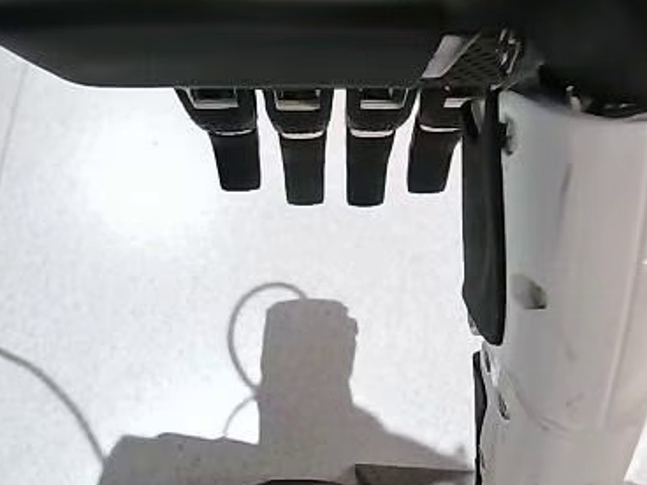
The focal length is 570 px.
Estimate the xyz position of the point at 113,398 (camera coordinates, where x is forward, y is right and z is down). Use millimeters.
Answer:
(557, -201, 150)

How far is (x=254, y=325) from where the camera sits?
59.3 cm

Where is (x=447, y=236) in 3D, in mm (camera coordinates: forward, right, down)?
(643, 141, -7)

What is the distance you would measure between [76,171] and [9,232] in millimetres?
93

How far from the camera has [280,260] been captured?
0.621m

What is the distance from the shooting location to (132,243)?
24.22 inches

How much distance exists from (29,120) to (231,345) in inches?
13.73

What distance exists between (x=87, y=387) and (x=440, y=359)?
0.351m

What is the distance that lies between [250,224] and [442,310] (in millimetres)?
230

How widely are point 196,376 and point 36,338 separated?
16.0 centimetres

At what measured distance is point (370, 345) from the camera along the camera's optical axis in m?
0.594

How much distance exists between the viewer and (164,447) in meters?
0.544

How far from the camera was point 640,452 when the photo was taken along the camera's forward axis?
1.856ft

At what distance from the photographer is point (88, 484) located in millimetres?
528

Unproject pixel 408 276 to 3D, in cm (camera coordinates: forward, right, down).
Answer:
(62.4, 9.4, 3.8)

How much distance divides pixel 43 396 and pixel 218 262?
20.7cm

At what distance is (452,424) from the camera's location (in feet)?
1.866

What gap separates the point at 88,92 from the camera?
67.7 centimetres
